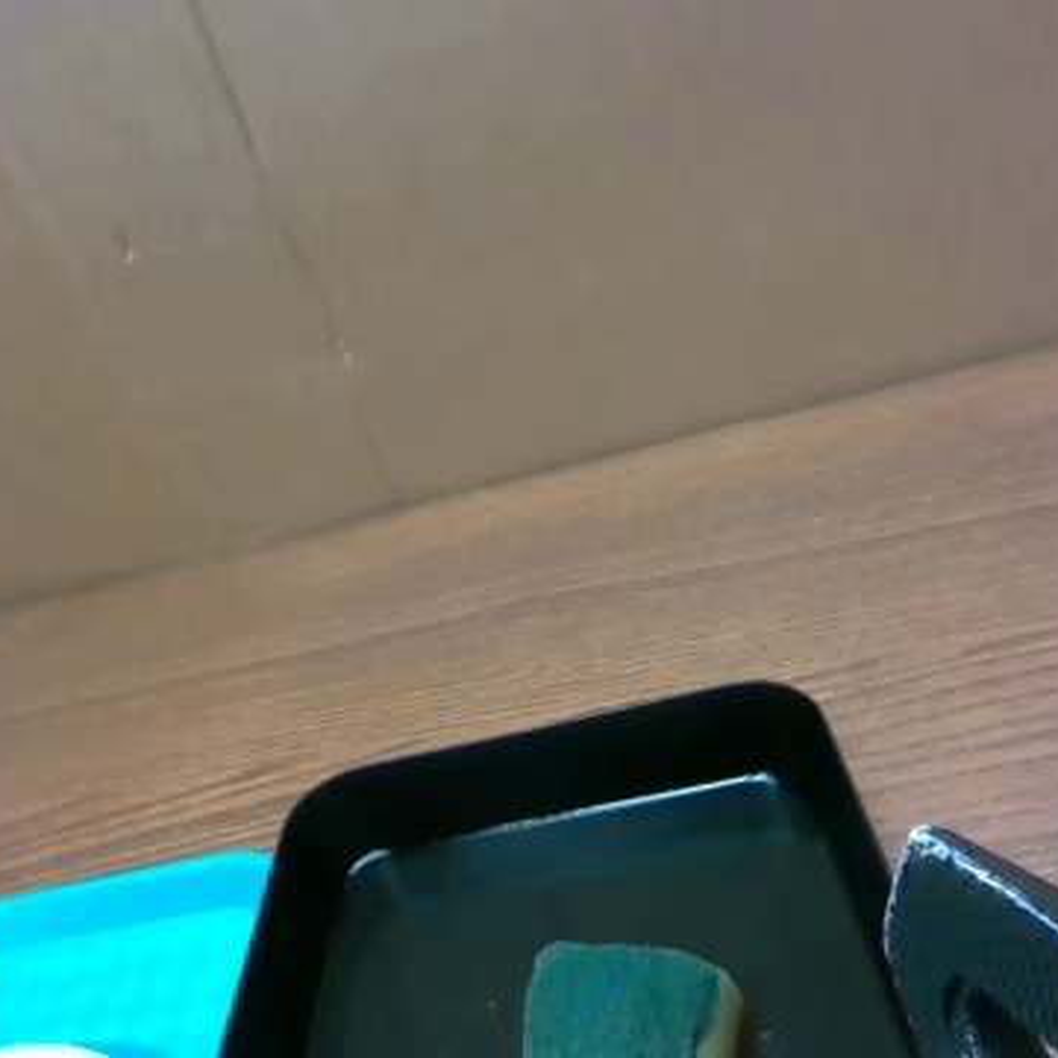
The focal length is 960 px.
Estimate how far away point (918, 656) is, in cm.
36.9
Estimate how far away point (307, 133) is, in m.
0.545
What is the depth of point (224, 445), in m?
0.649
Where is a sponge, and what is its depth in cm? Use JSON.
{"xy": [624, 1000], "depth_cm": 24.9}
